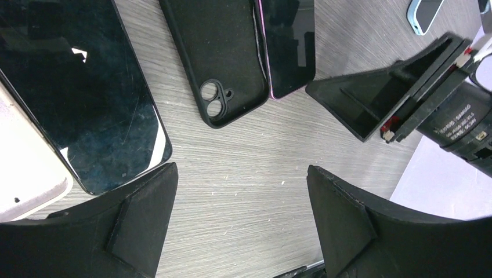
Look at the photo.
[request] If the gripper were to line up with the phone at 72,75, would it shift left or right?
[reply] left
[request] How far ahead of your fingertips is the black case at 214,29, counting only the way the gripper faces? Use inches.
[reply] 4.5 in
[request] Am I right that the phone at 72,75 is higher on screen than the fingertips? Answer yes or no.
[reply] yes
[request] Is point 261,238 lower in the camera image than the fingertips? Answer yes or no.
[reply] yes
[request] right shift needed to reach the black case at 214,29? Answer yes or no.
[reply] no
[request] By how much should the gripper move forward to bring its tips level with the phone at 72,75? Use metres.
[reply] 0.047 m
